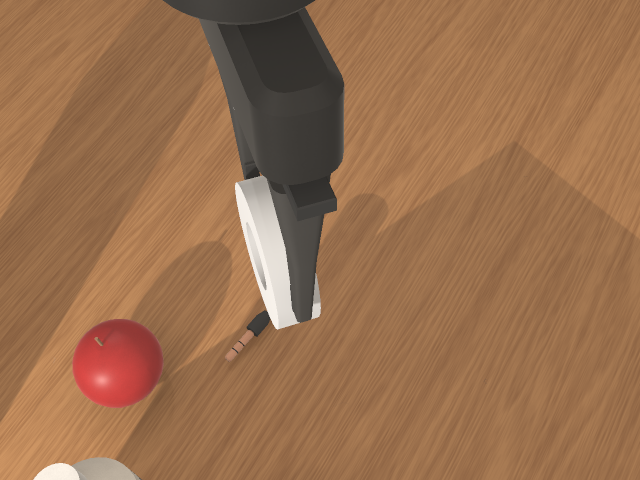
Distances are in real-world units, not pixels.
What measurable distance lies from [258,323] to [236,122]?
30.4 cm

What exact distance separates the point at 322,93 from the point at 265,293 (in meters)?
0.162

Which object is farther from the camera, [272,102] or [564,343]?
[564,343]

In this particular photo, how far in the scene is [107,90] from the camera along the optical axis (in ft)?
2.669

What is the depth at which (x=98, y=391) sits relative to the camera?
55.1 cm

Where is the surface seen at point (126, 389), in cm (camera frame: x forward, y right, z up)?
(55.3, -14.3, -11.0)

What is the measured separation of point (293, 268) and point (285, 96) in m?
0.089

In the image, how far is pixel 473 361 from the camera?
564 mm

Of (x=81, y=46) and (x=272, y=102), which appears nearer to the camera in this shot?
(x=272, y=102)

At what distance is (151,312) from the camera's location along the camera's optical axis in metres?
0.640

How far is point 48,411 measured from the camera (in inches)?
23.74

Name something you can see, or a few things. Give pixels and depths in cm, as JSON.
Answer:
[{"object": "plug", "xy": [252, 331], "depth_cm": 60.2}]

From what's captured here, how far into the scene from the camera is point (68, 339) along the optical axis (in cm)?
63.9

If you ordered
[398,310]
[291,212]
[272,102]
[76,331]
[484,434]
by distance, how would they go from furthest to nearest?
[76,331], [398,310], [484,434], [291,212], [272,102]

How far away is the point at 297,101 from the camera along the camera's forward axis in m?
0.193

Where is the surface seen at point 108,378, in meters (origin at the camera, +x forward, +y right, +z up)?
(0.547, -0.154, -0.101)

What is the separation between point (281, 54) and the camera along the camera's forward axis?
0.663ft

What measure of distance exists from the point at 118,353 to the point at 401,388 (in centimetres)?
21.1
